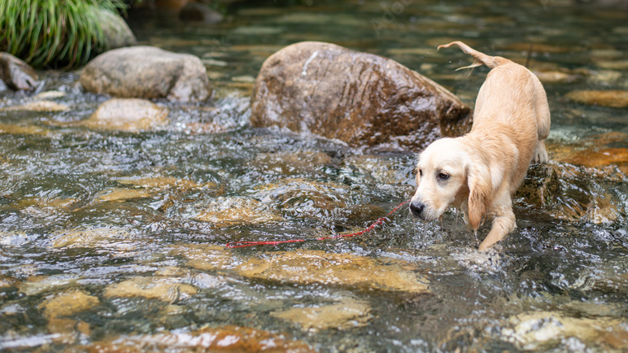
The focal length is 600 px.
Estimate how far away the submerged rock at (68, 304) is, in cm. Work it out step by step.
Endpoints: (45, 315), (97, 297)
Actual size ≈ 26.2 cm
Size in pixels = sqrt((97 - 45)^2 + (315 - 297)^2) = 55 px
Distance = focal length * actual size / size in pixels = 600 * 26.2 / 55 = 285.8 cm
